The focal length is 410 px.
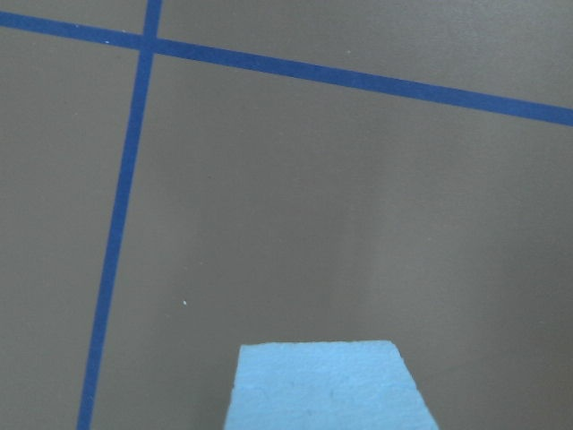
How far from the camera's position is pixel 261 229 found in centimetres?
27.0

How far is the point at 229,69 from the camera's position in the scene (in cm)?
26.6

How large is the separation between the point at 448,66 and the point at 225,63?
0.14 m

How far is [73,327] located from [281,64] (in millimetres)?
228

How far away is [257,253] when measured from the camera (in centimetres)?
27.1

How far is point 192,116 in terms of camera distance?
0.27 meters

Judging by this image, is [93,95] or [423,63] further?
[93,95]

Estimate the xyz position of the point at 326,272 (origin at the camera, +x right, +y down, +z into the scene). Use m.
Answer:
(0.026, 0.038, 0.267)

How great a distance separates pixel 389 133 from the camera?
25.8 centimetres

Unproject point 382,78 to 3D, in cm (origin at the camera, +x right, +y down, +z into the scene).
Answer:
(6.0, -8.4, 25.7)

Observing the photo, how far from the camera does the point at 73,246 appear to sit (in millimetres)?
284

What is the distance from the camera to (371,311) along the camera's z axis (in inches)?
10.47

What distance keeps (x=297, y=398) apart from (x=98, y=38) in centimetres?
25.8

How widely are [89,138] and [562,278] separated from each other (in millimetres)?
316

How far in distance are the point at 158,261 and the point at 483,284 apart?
21.0 cm

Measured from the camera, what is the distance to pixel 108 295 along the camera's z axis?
0.931ft

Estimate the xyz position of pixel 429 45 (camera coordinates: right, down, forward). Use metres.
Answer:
(0.088, -0.103, 0.253)

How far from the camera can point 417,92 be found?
255 millimetres

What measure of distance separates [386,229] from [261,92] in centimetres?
11.8

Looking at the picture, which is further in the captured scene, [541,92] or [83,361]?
[83,361]
